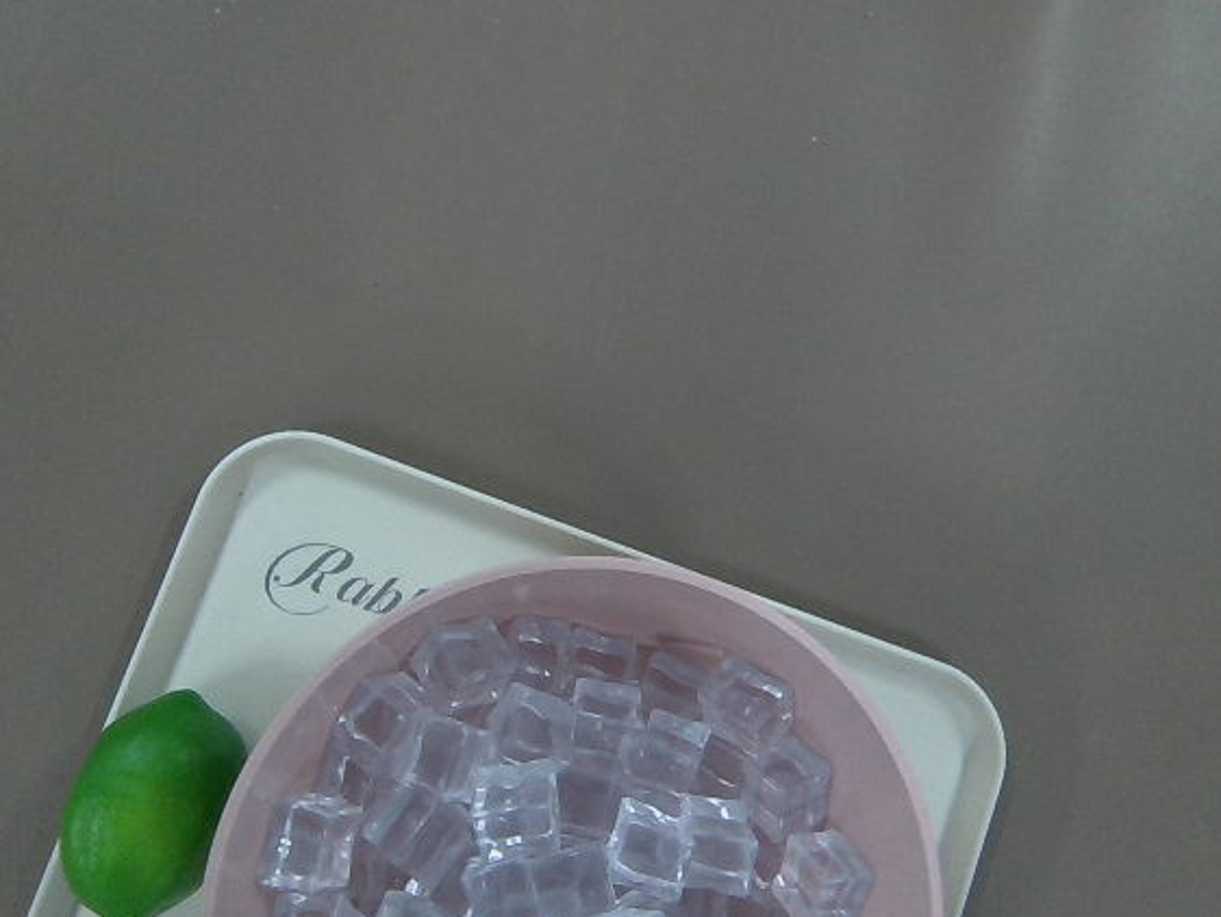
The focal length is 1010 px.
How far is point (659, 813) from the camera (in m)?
0.312
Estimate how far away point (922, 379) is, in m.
0.392
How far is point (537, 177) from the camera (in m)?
0.381
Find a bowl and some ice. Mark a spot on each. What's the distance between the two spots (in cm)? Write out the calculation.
Bowl: at (657, 603), depth: about 30.6 cm
Ice: at (820, 885), depth: about 30.9 cm
Gap in the image plane: about 10.0 cm
Depth gap = 30.9 - 30.6 = 0.3 cm
Total distance = sqrt(gap in the image plane^2 + depth gap^2) = sqrt(10.0^2 + 0.3^2) = 10.0 cm
